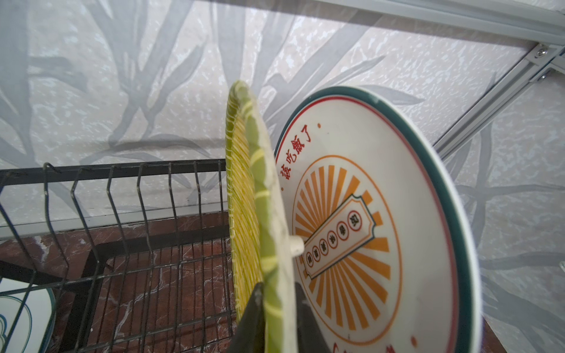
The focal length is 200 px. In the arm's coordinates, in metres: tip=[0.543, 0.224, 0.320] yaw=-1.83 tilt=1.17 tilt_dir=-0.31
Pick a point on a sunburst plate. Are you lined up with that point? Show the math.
Sunburst plate: at (367, 244)
Where the gripper would land if lowered vertically: (277, 291)
Gap right in the image ≈ 0.048 m
Gap up in the image ≈ 0.021 m
Image right, in the arm's axes = (cos(yaw), sin(yaw)) = (cos(-1.83), sin(-1.83)) = (-0.256, -0.967)
Image up, in the arm's axes = (-sin(yaw), cos(yaw)) = (0.967, -0.256)
Move = gap right × image right + gap up × image up = 0.048 × (-0.256, -0.967) + 0.021 × (0.967, -0.256) = (0.008, -0.052) m
Target = tip + move = (0.543, 0.224) + (0.008, -0.052) = (0.551, 0.172) m
Distance to move = √(0.008² + (-0.052)²) = 0.053 m
Lined up (within 0.02 m)? 0.053 ≥ 0.02, so no
